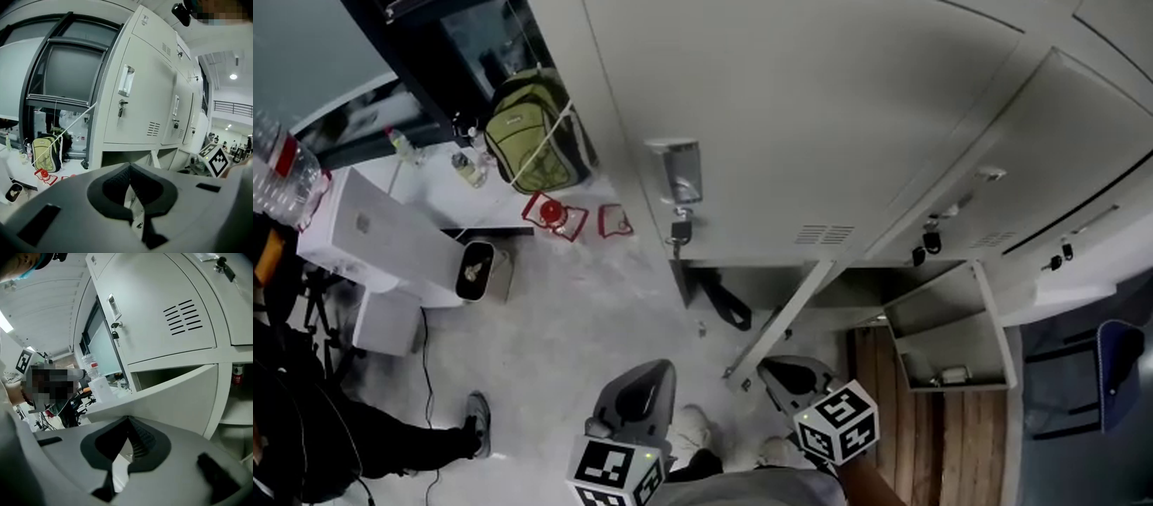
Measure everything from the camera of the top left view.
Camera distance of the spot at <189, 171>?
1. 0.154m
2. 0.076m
1
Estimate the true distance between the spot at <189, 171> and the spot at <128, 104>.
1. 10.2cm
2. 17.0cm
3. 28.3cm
3
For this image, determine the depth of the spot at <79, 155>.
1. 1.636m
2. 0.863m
2
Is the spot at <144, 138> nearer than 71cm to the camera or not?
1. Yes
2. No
1
